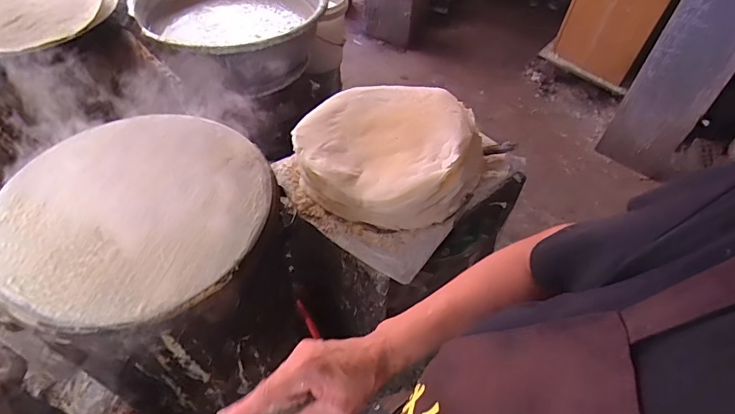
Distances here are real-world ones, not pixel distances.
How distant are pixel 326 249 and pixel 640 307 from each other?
80.4 centimetres

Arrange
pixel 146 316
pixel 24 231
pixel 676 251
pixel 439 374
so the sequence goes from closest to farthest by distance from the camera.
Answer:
pixel 676 251, pixel 439 374, pixel 146 316, pixel 24 231

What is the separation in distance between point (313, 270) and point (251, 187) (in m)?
0.490

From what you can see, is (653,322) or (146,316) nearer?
(653,322)

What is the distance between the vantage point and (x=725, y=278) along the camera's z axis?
0.708 ft

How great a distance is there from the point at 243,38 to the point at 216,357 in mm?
979

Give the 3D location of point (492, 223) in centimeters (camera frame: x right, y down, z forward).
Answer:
(31.0, 4.1, 111.1)

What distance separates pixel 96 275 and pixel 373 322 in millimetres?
551

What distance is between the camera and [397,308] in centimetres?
101.2

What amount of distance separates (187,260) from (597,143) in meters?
1.896

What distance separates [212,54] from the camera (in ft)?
3.866

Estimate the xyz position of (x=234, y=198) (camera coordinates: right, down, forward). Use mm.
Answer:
(-188, -12, 632)

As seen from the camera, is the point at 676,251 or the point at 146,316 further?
the point at 146,316

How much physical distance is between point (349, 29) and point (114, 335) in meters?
2.066

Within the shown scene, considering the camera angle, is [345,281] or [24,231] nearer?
[24,231]

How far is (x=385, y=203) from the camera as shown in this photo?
0.804m

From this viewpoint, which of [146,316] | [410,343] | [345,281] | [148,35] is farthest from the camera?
[148,35]

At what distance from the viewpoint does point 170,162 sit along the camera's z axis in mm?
659

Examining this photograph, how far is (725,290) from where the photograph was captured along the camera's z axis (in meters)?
0.213

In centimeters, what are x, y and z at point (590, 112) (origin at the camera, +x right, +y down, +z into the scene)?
(101.5, -42.9, 202.7)

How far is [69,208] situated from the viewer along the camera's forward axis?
60.3cm

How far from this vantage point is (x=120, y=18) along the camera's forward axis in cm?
101.5

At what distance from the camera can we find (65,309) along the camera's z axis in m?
0.527
